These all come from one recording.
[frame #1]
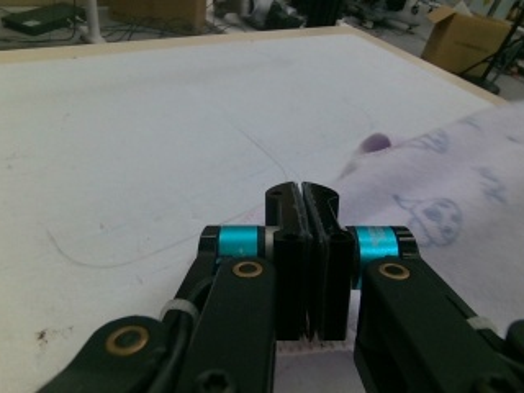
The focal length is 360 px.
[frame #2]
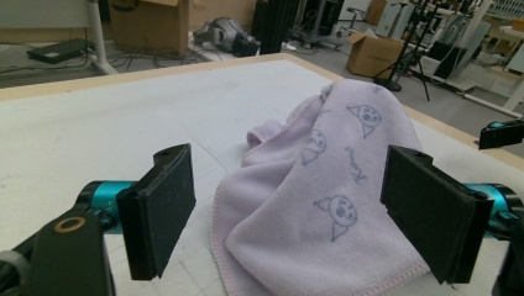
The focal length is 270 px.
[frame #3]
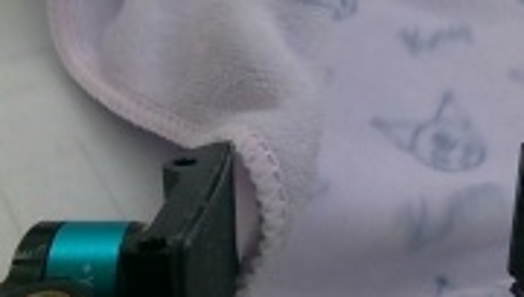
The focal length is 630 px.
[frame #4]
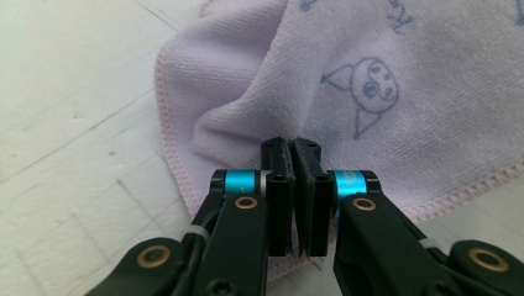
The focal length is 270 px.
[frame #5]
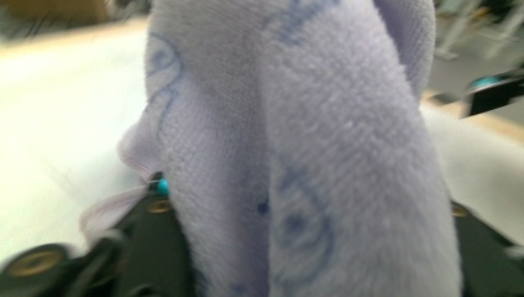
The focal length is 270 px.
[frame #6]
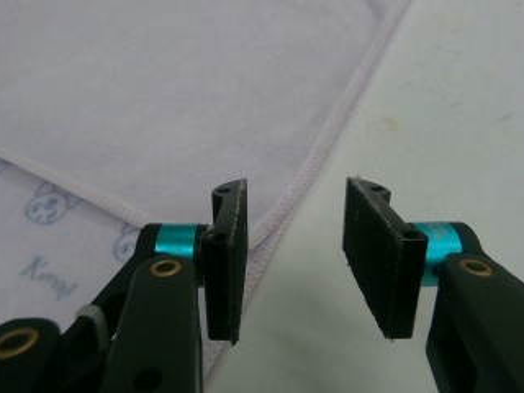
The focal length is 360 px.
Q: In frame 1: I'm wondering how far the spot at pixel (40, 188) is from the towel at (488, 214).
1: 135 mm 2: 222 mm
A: 2: 222 mm
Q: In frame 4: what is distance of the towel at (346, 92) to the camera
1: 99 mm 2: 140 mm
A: 1: 99 mm
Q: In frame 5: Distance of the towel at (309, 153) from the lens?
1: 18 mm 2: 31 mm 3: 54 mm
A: 3: 54 mm
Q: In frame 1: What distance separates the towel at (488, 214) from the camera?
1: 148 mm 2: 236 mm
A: 1: 148 mm
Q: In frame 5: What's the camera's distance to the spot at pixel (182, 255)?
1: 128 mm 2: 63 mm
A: 2: 63 mm
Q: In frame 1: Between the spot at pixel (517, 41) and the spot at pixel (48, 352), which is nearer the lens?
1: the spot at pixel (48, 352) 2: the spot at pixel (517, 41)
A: 1: the spot at pixel (48, 352)
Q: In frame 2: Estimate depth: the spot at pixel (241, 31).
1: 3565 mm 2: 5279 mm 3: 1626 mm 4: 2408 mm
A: 4: 2408 mm
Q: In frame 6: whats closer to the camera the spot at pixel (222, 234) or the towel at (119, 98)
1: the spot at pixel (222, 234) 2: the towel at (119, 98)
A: 1: the spot at pixel (222, 234)
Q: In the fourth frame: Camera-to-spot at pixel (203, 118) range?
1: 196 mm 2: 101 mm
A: 2: 101 mm
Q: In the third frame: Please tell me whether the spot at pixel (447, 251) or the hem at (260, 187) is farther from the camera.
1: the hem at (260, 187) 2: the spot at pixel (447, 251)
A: 2: the spot at pixel (447, 251)
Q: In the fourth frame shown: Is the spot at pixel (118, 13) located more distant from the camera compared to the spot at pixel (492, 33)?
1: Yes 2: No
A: 1: Yes
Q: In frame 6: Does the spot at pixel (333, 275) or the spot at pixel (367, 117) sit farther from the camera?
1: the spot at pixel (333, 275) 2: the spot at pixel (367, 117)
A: 2: the spot at pixel (367, 117)
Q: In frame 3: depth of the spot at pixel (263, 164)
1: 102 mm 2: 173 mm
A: 1: 102 mm
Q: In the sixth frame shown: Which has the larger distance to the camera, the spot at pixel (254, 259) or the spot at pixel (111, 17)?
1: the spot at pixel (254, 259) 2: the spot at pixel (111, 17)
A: 2: the spot at pixel (111, 17)
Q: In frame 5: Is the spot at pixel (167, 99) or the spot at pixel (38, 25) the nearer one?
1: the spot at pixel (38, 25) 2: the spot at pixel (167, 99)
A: 2: the spot at pixel (167, 99)
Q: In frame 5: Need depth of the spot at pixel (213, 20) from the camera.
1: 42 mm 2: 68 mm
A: 2: 68 mm
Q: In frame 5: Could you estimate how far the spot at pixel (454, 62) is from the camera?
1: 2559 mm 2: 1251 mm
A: 1: 2559 mm
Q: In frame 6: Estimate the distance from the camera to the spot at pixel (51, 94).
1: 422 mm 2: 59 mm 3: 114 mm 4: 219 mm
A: 4: 219 mm
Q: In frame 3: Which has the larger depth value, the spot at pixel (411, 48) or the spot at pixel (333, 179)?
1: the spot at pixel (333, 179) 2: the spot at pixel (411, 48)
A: 2: the spot at pixel (411, 48)
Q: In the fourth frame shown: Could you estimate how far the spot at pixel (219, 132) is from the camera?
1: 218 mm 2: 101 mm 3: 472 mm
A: 2: 101 mm
